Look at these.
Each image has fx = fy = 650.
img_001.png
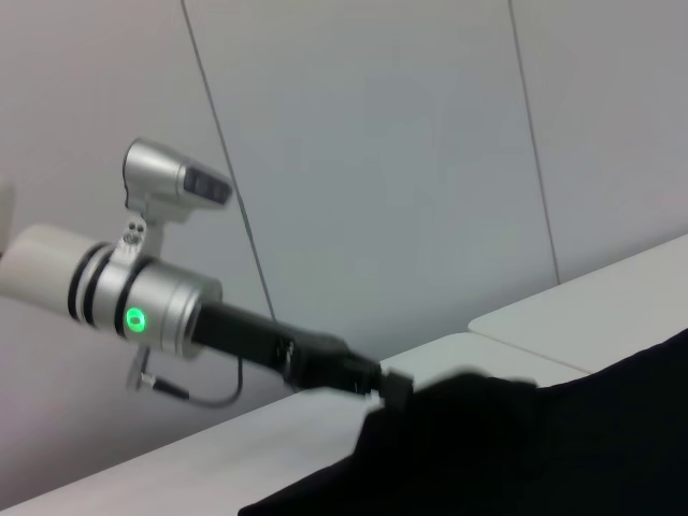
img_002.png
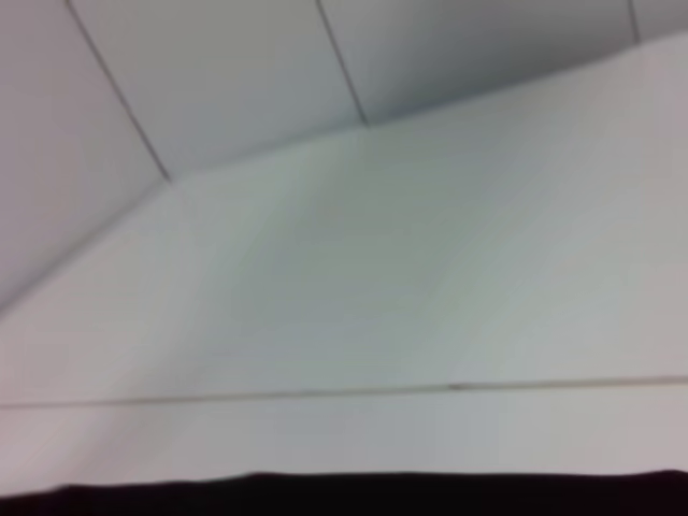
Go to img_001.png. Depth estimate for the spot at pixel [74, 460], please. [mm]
735 mm

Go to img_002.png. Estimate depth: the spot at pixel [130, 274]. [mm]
830 mm

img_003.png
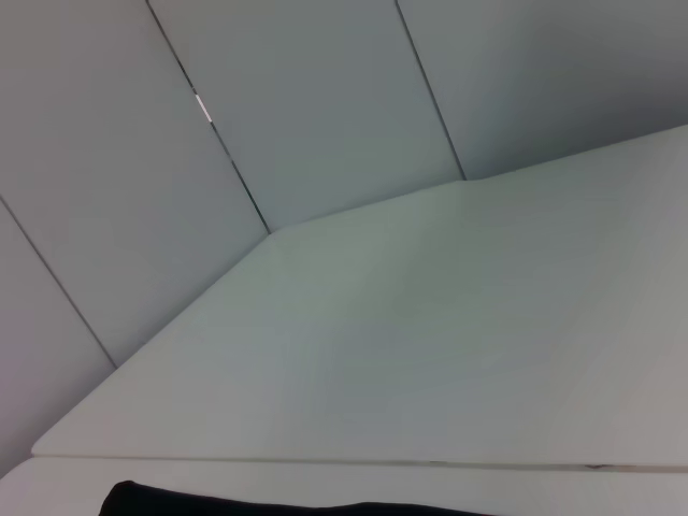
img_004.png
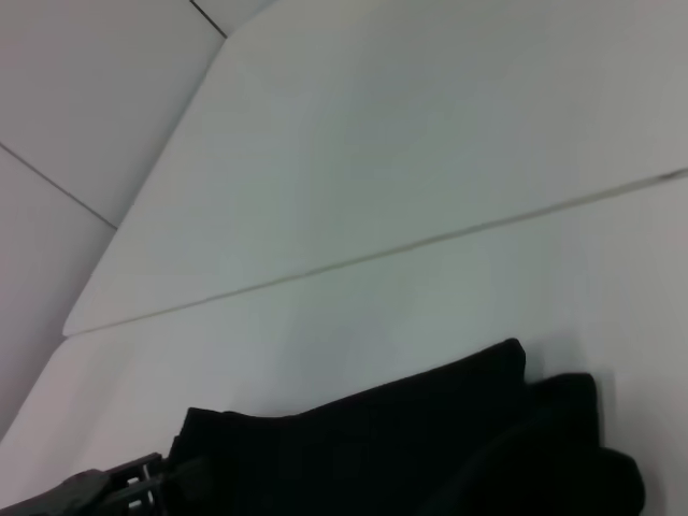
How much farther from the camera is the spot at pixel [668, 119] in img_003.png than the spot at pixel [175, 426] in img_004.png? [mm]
370 mm

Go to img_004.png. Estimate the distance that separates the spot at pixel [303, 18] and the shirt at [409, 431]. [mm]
711 mm

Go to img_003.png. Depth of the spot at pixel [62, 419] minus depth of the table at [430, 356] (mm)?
257 mm

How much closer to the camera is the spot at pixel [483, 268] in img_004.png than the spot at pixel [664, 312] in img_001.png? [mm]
314 mm

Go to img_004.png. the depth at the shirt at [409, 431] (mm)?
335 mm

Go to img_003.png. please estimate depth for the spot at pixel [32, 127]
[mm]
901 mm

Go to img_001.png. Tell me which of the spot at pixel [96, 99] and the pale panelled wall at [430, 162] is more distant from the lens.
the pale panelled wall at [430, 162]

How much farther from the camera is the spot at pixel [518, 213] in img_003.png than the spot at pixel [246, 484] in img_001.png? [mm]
248 mm

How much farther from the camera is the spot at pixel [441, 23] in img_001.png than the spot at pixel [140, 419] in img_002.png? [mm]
270 mm

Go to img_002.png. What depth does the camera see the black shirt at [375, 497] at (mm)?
351 mm

